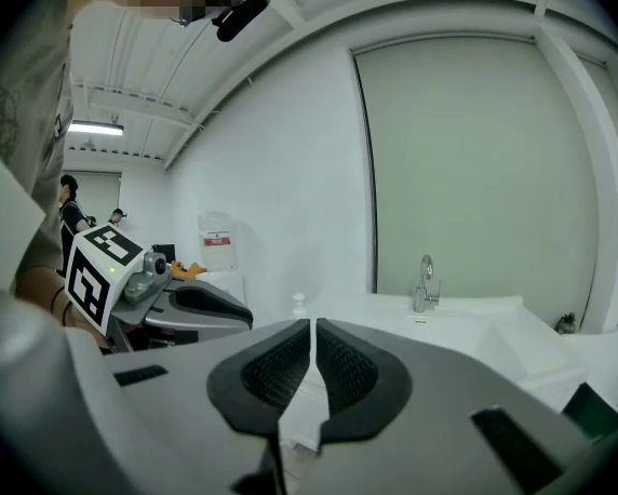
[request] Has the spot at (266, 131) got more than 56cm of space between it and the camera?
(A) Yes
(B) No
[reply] A
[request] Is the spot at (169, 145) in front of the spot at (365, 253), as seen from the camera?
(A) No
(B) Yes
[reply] A
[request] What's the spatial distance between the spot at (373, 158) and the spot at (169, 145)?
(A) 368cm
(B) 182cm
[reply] A
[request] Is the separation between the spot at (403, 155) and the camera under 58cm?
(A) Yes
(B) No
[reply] B
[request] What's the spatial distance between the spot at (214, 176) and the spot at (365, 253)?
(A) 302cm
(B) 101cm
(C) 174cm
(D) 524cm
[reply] C
